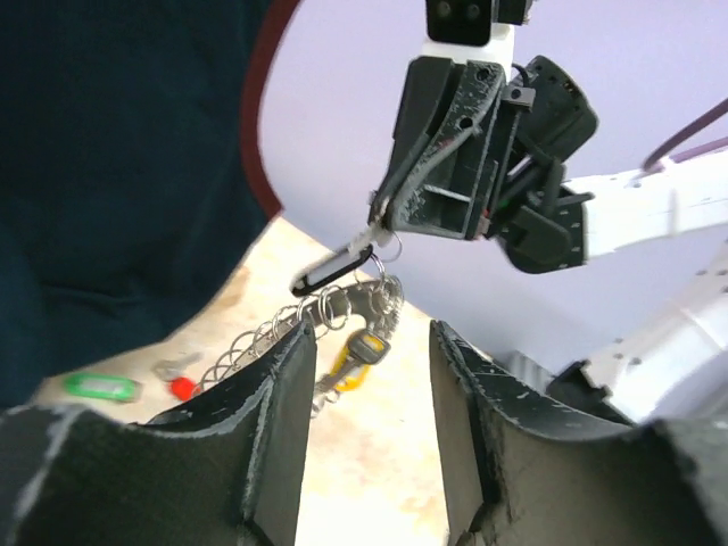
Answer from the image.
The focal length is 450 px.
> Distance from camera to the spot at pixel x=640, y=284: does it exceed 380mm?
Yep
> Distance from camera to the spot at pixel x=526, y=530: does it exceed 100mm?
Nope
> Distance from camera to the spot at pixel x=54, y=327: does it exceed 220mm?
Yep
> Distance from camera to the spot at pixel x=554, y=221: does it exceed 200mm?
Yep
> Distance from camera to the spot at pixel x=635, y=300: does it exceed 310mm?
Yep
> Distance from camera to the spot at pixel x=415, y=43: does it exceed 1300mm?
Nope
